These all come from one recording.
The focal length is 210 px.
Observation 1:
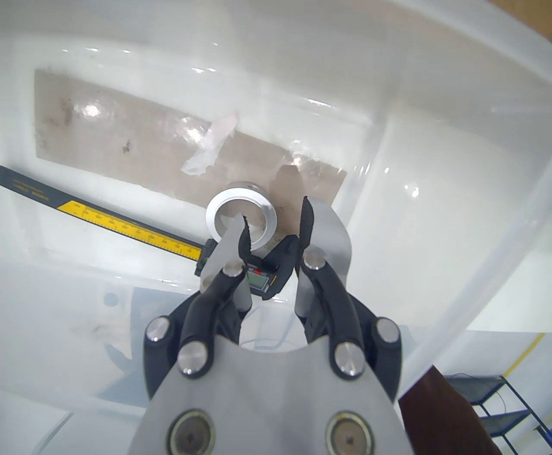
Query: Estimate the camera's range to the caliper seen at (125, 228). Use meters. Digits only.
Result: 0.151
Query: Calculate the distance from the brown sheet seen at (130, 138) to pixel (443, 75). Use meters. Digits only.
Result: 0.207
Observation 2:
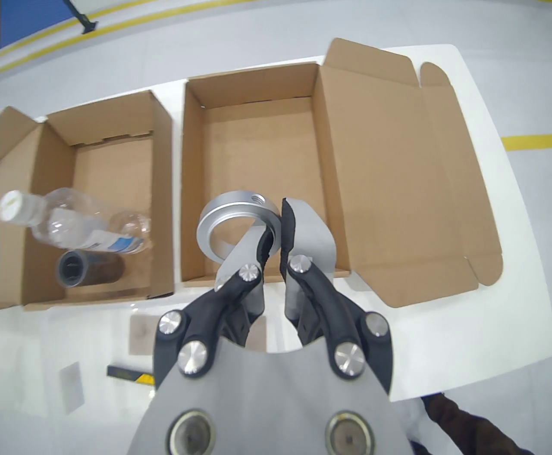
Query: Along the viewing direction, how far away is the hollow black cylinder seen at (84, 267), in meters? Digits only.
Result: 0.263
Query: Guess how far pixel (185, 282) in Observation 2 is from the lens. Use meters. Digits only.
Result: 0.253
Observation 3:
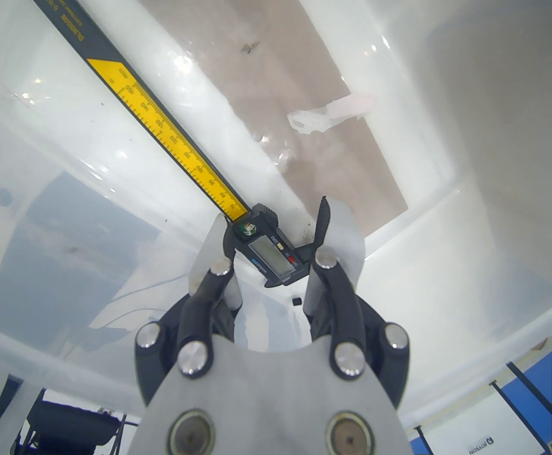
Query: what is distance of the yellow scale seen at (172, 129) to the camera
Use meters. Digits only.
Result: 0.108
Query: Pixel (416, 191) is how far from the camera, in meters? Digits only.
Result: 0.152
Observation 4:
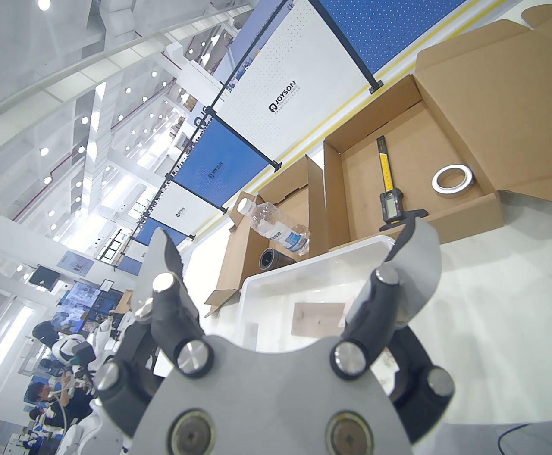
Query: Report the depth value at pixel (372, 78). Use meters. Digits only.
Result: 1.874
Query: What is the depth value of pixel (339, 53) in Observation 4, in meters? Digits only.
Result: 1.667
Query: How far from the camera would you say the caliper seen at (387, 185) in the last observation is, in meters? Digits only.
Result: 0.366
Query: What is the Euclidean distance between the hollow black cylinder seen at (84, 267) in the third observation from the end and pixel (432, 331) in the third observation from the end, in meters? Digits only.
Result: 0.495
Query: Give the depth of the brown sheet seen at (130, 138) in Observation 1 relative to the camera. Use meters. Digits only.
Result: 0.132
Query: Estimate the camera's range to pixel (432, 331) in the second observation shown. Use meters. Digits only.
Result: 0.288
